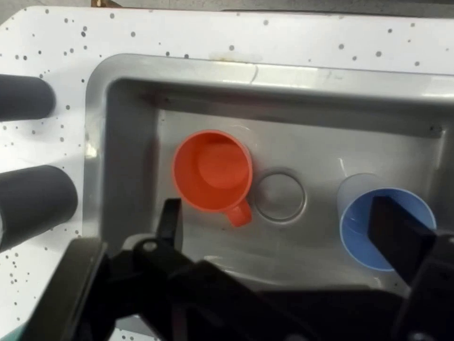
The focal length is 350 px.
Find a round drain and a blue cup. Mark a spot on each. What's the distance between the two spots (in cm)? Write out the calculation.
Round drain: pixel (278, 191), depth ≈ 27.8 cm
Blue cup: pixel (348, 194), depth ≈ 22.2 cm
Offset in the image plane ≈ 3.5 cm
Depth offset = 27.8 - 22.2 = 5.6 cm
Straight-line distance = √(offset in the image plane² + depth offset²) = √(3.5² + 5.6²) = 6.6 cm
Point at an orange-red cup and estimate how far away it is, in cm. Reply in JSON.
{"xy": [211, 160], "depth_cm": 28.3}
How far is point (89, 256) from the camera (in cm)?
9.8
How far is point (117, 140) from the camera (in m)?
0.243
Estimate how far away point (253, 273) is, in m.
0.294
